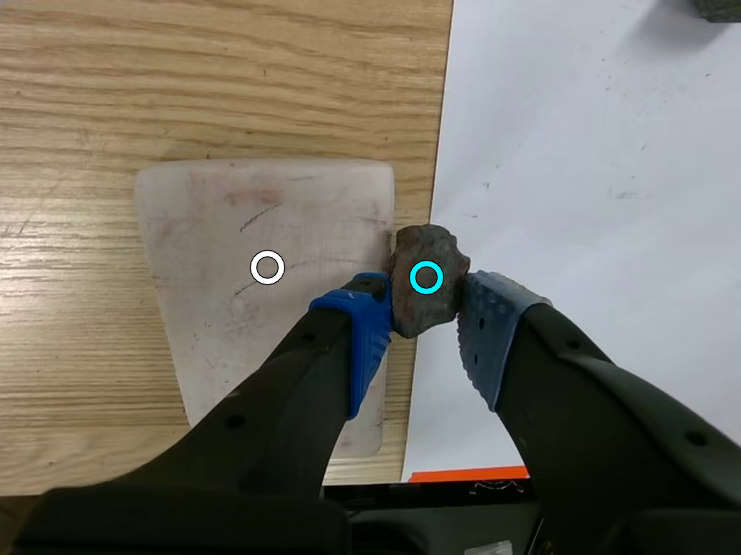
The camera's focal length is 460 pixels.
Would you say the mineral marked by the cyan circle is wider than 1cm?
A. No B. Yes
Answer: B
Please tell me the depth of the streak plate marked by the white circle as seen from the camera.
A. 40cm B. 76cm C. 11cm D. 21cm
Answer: C
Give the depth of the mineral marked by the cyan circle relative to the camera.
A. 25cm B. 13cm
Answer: B
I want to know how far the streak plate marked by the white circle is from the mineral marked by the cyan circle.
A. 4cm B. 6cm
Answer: A
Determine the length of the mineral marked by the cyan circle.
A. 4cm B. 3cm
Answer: B
